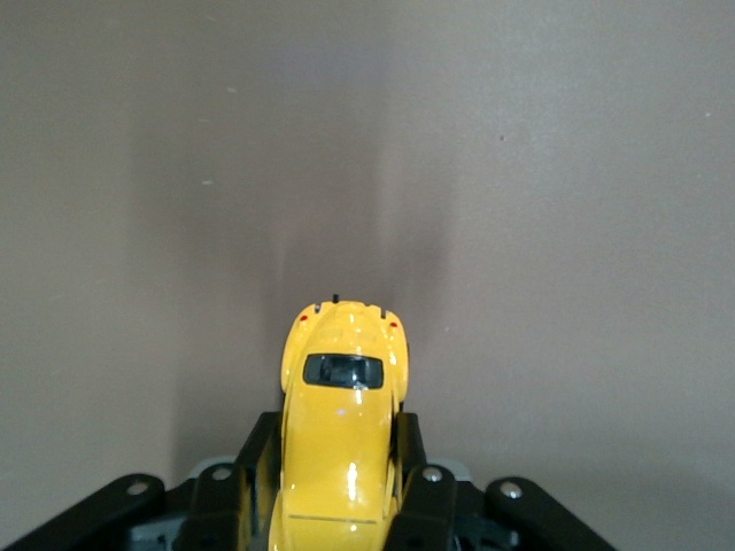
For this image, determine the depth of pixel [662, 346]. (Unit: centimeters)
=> Close to 18.9 centimeters.
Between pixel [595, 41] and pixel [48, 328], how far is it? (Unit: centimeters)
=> Around 27.4 centimeters.
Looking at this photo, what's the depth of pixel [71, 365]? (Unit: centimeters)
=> Depth: 20.4 centimeters.
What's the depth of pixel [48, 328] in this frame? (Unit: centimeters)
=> 20.4 centimeters or so.
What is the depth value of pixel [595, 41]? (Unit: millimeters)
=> Roughly 185 millimeters from the viewpoint.
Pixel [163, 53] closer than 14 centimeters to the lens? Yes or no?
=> no
